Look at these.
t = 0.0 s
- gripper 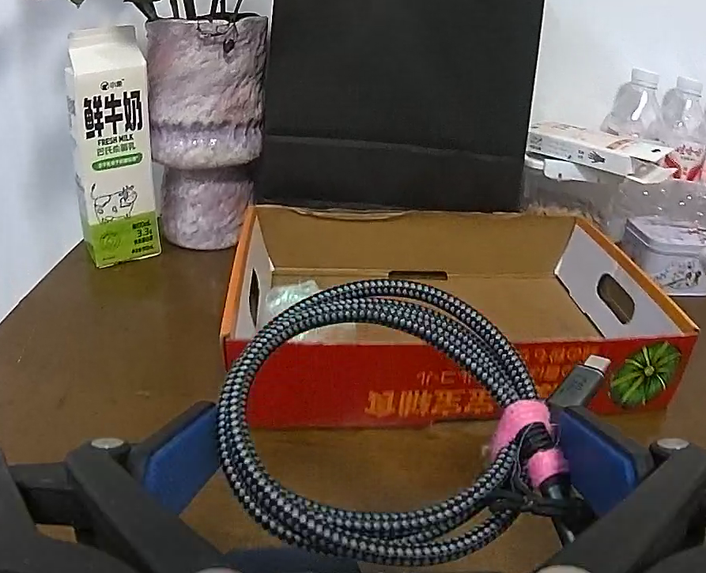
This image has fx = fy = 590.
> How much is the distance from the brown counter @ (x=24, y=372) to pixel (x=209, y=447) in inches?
13.8 in
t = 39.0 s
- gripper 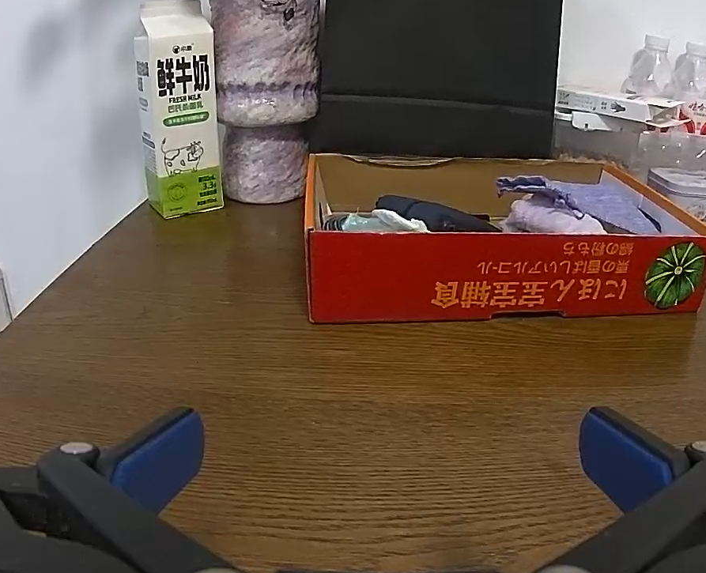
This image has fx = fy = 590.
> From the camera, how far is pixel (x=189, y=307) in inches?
17.5 in
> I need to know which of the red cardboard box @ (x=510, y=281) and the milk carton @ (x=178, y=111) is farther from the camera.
the milk carton
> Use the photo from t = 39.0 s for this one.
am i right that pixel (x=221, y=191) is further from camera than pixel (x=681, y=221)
yes
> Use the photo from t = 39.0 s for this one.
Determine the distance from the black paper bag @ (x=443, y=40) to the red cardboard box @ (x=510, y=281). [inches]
11.9 in
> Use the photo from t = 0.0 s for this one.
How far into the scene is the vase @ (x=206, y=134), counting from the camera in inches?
21.4 in
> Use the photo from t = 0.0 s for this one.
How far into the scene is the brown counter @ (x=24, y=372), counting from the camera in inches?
16.0 in
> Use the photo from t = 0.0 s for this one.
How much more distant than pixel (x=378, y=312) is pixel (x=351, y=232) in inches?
15.4 in
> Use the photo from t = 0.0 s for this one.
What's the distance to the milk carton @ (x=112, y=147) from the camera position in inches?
20.5 in
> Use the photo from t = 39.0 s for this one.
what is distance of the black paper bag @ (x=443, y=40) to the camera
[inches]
22.6 in
